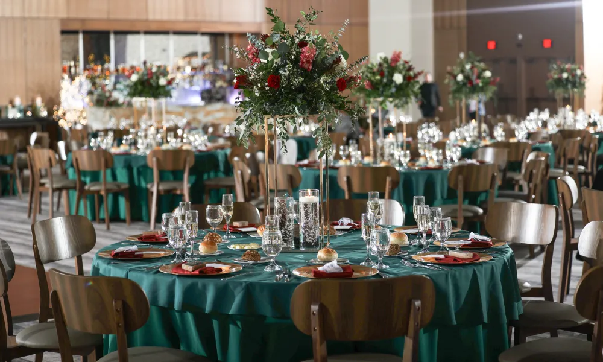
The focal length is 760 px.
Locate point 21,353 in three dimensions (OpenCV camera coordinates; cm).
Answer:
(-120, 74, 327)

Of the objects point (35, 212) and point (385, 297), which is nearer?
point (385, 297)

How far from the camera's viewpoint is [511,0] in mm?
19016

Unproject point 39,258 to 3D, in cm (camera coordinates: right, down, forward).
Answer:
(-127, 37, 369)

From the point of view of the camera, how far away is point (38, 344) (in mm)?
3256

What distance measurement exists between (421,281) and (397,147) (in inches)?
226

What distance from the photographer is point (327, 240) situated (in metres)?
3.81

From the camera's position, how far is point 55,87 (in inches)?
671

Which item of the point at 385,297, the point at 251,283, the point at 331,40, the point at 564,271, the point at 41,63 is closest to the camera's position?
the point at 385,297

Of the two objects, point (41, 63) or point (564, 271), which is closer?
point (564, 271)

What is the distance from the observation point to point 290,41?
11.4 ft

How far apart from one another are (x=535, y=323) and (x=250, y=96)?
1658 mm

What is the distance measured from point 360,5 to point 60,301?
18196 millimetres

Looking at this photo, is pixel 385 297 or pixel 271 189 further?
pixel 271 189

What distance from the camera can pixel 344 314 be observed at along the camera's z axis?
2506mm

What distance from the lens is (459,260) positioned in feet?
10.5

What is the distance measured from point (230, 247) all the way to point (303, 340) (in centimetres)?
75

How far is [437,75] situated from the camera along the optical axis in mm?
19125

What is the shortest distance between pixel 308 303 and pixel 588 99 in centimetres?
1555

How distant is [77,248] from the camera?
12.7 ft

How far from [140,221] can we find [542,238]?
6.28 metres

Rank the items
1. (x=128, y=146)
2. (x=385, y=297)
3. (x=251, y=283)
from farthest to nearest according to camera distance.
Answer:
(x=128, y=146) → (x=251, y=283) → (x=385, y=297)

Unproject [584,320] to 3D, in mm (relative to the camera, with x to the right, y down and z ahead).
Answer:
(1287, 633, 3473)
